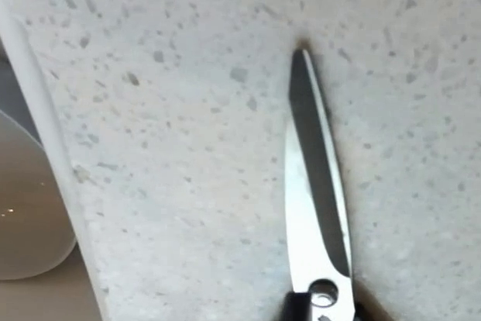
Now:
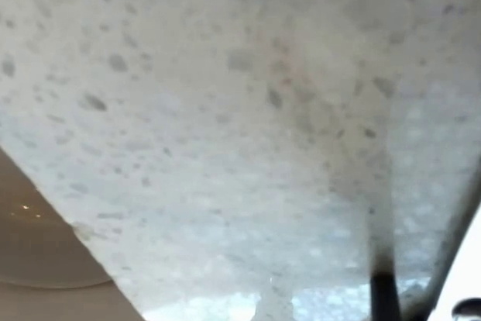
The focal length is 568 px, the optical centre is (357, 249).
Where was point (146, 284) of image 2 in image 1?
[110, 232]
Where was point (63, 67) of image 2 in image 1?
[121, 50]
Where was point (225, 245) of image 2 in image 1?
[185, 209]
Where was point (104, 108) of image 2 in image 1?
[137, 84]
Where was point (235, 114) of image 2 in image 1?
[224, 108]
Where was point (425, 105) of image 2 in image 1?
[347, 130]
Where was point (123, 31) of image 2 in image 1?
[170, 37]
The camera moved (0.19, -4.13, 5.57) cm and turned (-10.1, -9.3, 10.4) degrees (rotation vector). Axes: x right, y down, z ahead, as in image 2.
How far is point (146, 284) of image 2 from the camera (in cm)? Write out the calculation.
In image 1: (110, 232)
Lens distortion: small
With the camera's turn undone = (110, 232) rotated by (10.1, 9.3, -10.4) degrees = (202, 170)
Disparity in y = 170 - 284 = -114 px
Pixels from centre = 170 - 249 = -79 px
Depth = (focal length × move down - pixels from centre × move ahead) / disparity = (568 × (-4.13) - (-79) × 5.57) / (-114) = (-2345.84 - (-440.03)) / (-114) = -1905.81 / (-114) = 16.7 cm
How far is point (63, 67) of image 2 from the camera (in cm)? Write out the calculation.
In image 1: (121, 50)
Lens distortion: small
With the camera's turn undone = (121, 50) rotated by (10.1, 9.3, -10.4) degrees = (169, -15)
Disparity in x = 169 - 63 = 106 px
Pixels from centre = 169 - 357 = -188 px
Depth = (focal length × move right - pixels from centre × move ahead) / disparity = (568 × 0.19 - (-188) × 5.57) / 106 = (107.92 - (-1047.16)) / 106 = 1155.08 / 106 = 10.9 cm
